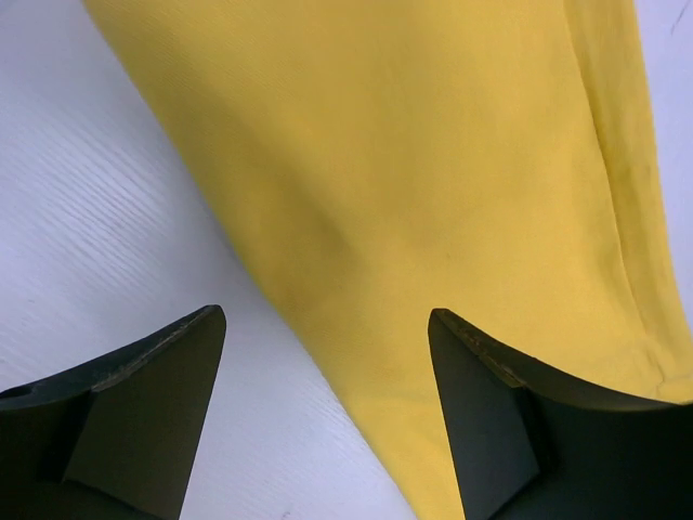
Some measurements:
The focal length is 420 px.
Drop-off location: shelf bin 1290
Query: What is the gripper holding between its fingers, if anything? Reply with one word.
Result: Nothing
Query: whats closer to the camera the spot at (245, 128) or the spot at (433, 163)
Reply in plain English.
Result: Should be the spot at (245, 128).
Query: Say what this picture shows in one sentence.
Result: The picture shows a yellow cloth on a whitish surface, seen from above between two dark gripper fingers.
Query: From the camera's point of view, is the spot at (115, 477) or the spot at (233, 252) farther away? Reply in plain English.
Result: Looks like the spot at (233, 252).
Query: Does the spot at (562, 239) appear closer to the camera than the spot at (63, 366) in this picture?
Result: no
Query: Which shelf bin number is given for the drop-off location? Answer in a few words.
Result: Shelf bin 1290
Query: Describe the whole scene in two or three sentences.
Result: A piece of yellow fabric lies on a pale, whitish surface, with a fold or seam running along its right side. Two dark gripper fingers reach in from the bottom corners of the view, spread apart.
